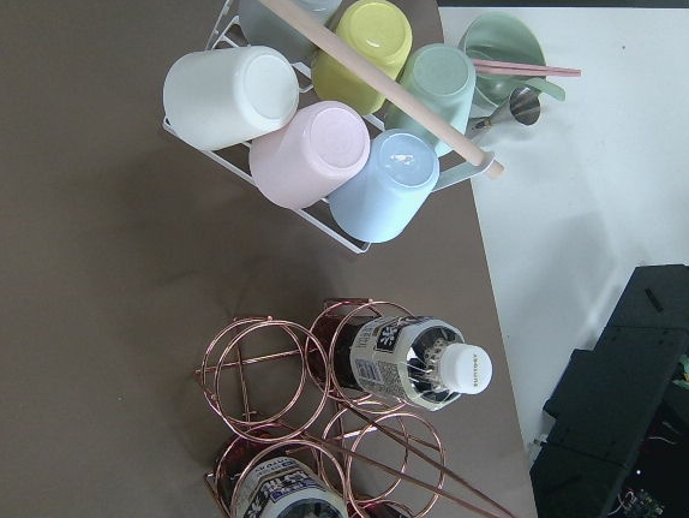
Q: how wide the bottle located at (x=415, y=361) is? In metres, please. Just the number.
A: 0.06
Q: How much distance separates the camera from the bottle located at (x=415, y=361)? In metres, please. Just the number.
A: 0.37
